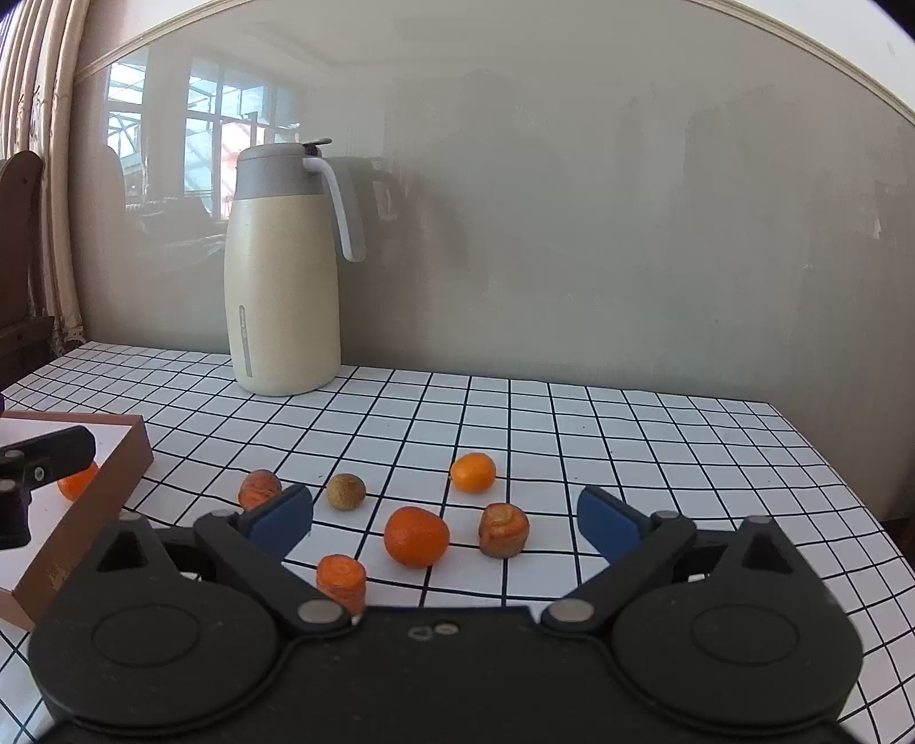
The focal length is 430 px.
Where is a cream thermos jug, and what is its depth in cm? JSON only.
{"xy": [281, 254], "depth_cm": 39.0}
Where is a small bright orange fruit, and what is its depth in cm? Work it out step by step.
Position in the image: (472, 471)
Edges: (449, 472), (496, 472)
Apparent span = 496 − 449 = 47 px
Actual span ≈ 3.4 cm
Distance from the camera = focal length × actual span / apparent span = 430 × 3.4 / 47 = 31.1 cm
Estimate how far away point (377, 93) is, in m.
0.424
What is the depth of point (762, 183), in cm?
38.9
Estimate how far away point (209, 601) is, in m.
0.053
